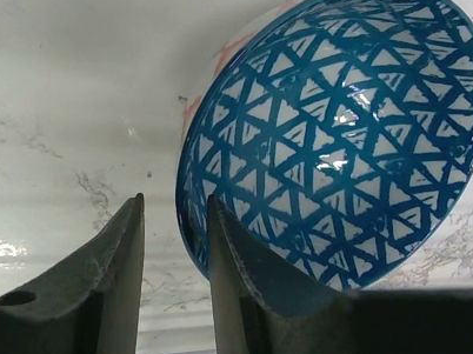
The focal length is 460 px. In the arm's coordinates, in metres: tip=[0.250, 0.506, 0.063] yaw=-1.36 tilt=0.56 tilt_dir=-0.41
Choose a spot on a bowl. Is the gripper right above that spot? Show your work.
Bowl: pixel (335, 126)
Spot straight below the gripper: (136, 152)
Offset right in the image: about 0.083 m
Offset up in the image: about 0.007 m
Image right, in the arm's axes = (cos(yaw), sin(yaw)) = (cos(-1.36), sin(-1.36)) = (0.209, -0.978)
Image up, in the arm's axes = (-sin(yaw), cos(yaw)) = (0.978, 0.209)
Move = offset right * image right + offset up * image up = 0.083 * (0.209, -0.978) + 0.007 * (0.978, 0.209) = (0.024, -0.080) m
Target = tip + move = (0.250, 0.506) + (0.024, -0.080) = (0.274, 0.426) m
Distance to move = sqrt(0.024^2 + (-0.080)^2) = 0.084 m
Lined up (within 0.02 m)? 0.084 >= 0.02, so no
